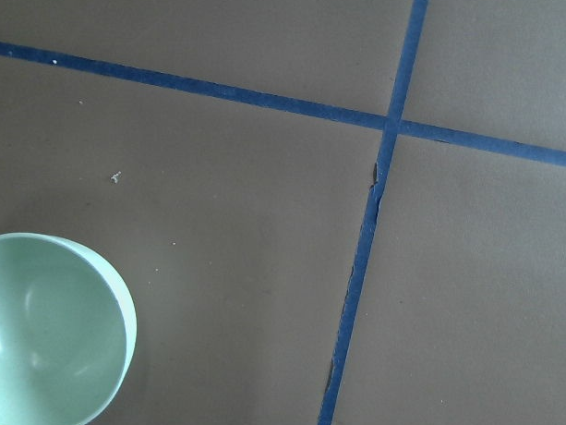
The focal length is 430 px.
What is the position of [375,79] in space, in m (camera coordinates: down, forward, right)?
(-0.094, 0.303, 0.066)

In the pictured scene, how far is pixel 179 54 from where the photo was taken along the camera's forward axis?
0.312 meters

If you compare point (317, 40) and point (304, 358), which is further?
point (304, 358)

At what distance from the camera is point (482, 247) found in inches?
12.14

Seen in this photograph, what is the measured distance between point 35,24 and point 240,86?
16.0 cm

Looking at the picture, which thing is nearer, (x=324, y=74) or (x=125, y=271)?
(x=324, y=74)

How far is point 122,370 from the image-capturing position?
0.916ft

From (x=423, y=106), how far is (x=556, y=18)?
0.107 m

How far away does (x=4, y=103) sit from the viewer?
32.4 cm

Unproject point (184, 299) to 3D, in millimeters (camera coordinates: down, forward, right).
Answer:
(67, 328, -76)

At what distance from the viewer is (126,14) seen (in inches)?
12.27

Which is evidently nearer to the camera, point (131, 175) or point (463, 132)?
point (463, 132)

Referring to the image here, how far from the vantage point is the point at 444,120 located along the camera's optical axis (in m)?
0.303

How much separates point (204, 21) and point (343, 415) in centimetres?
31.1

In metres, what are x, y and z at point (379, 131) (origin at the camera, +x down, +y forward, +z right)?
(-0.058, 0.306, 0.070)

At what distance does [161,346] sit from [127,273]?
0.202ft

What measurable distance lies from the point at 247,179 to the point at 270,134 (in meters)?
0.037

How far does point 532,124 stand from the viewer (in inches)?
11.75

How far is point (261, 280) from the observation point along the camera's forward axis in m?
0.322

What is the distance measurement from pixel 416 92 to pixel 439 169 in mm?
57

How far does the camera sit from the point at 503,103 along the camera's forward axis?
29.9cm
